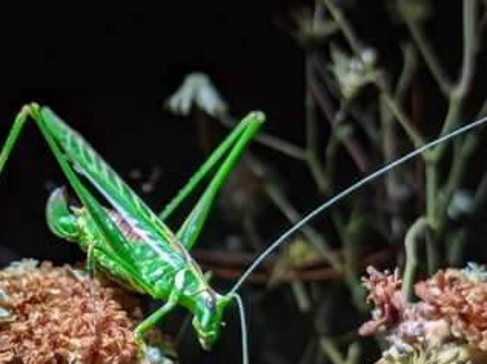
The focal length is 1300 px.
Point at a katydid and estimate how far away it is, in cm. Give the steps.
Pixel: (132, 226)
Edges: (9, 137), (243, 312)
Span in pixels = sqrt((243 - 9)^2 + (312 - 137)^2) = 292 px
Actual span ≈ 3.5 cm
Depth = focal length * actual span / span in pixels = 1300 * 3.5 / 292 = 15.6 cm
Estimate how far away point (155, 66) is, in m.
0.210
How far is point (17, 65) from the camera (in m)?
0.207
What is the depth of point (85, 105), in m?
0.205
